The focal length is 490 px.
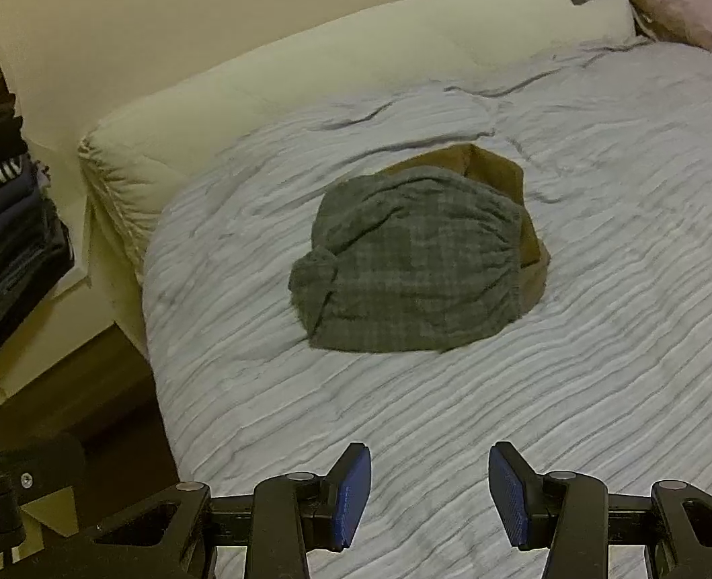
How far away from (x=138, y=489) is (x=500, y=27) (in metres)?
1.531

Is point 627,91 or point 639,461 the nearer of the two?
point 639,461

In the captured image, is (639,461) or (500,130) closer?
(639,461)

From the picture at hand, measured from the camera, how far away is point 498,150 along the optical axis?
0.820 metres

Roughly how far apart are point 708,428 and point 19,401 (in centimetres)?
153.9

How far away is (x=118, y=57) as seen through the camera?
93.3cm

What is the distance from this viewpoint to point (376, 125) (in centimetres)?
88.1

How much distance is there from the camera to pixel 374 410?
20.80 inches

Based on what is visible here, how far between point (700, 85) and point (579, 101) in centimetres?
33.0

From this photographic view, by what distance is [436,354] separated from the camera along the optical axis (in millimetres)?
565

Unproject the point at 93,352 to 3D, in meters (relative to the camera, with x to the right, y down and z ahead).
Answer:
(-0.716, 0.154, 1.218)

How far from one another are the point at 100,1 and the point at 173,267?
0.633 metres

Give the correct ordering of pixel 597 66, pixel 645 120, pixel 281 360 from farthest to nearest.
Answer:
pixel 597 66 → pixel 645 120 → pixel 281 360

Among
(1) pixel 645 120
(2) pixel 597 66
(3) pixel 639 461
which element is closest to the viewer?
(3) pixel 639 461

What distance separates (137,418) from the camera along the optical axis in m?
1.406

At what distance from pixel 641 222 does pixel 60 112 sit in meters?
1.161

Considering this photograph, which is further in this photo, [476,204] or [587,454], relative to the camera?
[476,204]

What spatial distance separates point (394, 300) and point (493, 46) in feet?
2.676

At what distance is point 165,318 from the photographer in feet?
2.498

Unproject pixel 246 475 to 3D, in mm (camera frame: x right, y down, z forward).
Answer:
(-123, 197, 507)

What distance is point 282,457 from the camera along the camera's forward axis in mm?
517

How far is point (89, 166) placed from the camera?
0.968 m

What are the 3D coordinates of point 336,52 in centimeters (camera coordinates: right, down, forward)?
(-5.5, -51.3, 99.9)
